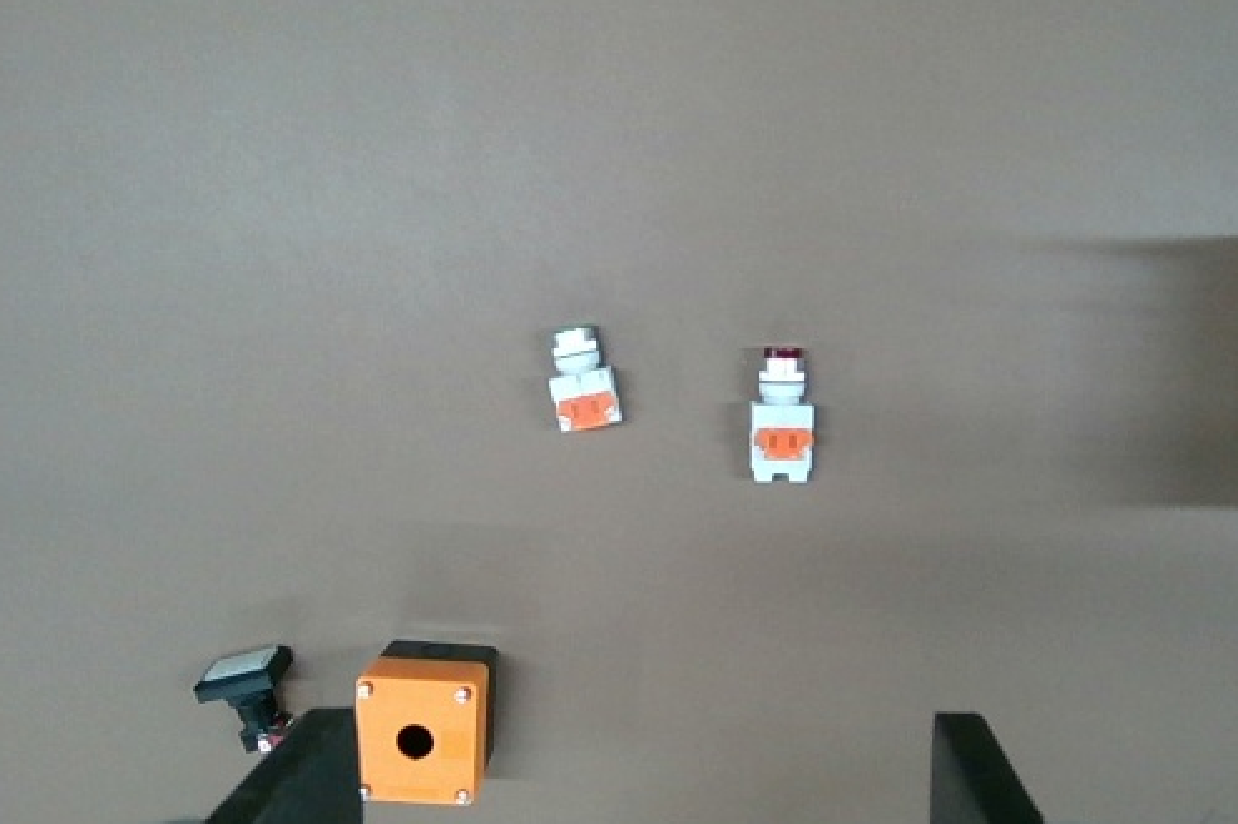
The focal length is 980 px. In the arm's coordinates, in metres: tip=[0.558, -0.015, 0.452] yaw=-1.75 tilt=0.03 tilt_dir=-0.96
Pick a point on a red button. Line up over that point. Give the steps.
Red button: pixel (783, 417)
Spot straight below the gripper: (676, 452)
Gap right in the image ≈ 0.065 m
Gap up in the image ≈ 0.024 m
Image right, in the arm's axes = (cos(yaw), sin(yaw)) = (cos(-1.75), sin(-1.75)) = (-0.178, -0.984)
Image up, in the arm's axes = (-sin(yaw), cos(yaw)) = (0.984, -0.178)
Move = gap right * image right + gap up * image up = 0.065 * (-0.178, -0.984) + 0.024 * (0.984, -0.178) = (0.012, -0.068) m
Goal = tip + move = (0.558, -0.015) + (0.012, -0.068) = (0.570, -0.083) m
Distance to move = sqrt(0.012^2 + (-0.068)^2) = 0.069 m
Lined up before the move (within 0.02 m)? 0.069 >= 0.02, so no
